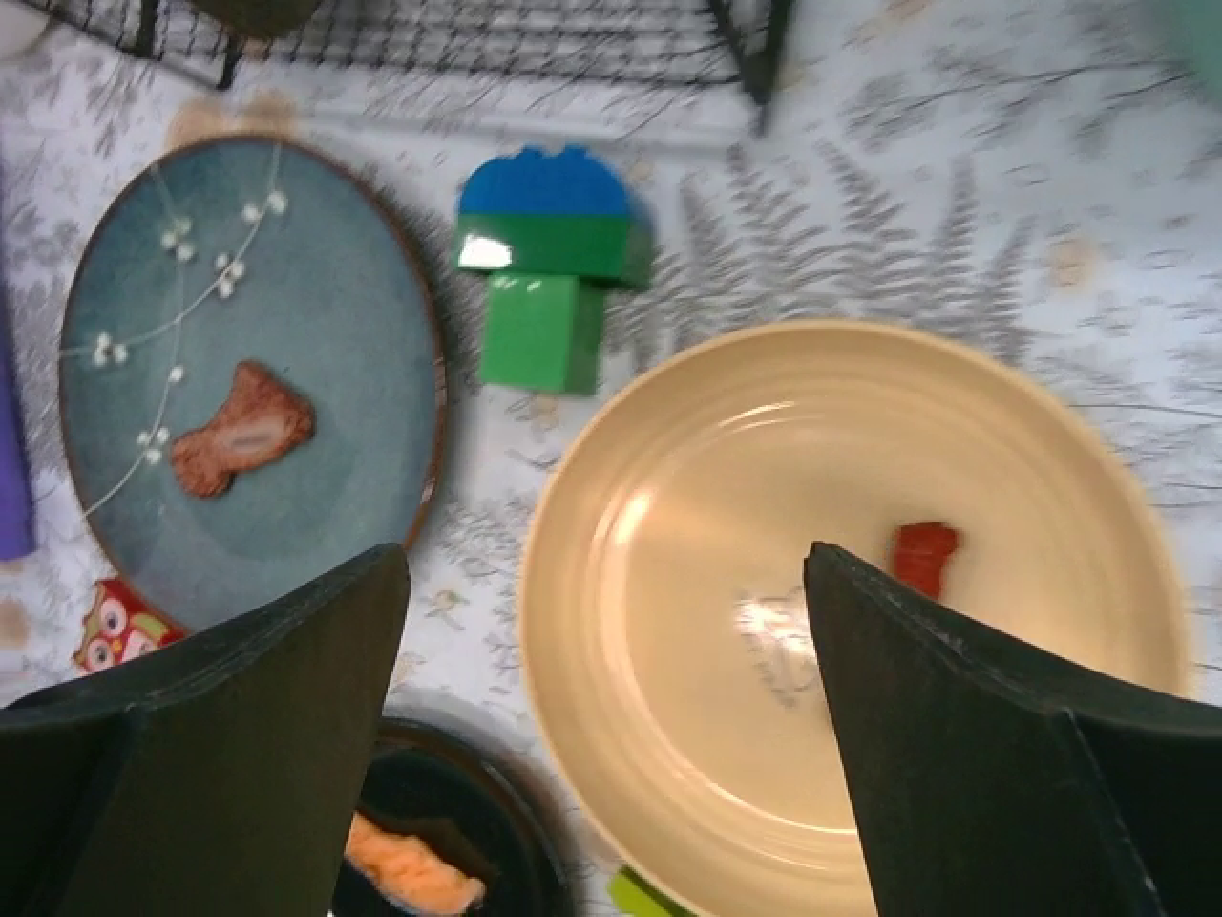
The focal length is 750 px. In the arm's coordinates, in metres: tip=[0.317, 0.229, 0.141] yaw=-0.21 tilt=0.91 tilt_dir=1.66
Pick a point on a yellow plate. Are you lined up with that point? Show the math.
Yellow plate: at (778, 438)
Spot straight below the gripper: (732, 518)
Gap right in the picture ~ 0.016 m
Gap up in the picture ~ 0.027 m
Picture right, in the arm's axes = (cos(yaw), sin(yaw)) = (cos(-0.21), sin(-0.21)) = (0.978, -0.208)
Picture up, in the arm's axes = (-sin(yaw), cos(yaw)) = (0.208, 0.978)
Move = gap right * picture right + gap up * picture up = 0.016 * (0.978, -0.208) + 0.027 * (0.208, 0.978) = (0.021, 0.023) m
Goal = tip + move = (0.317, 0.229) + (0.021, 0.023) = (0.338, 0.252) m
Distance to move = sqrt(0.021**2 + 0.023**2) = 0.031 m
Lined up (within 0.02 m)? 0.031 >= 0.02, so no
